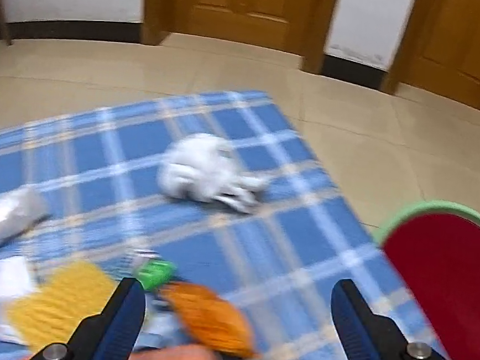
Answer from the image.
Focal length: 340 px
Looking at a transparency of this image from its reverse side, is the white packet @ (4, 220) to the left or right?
Right
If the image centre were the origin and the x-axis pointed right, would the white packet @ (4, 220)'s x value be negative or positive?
Negative
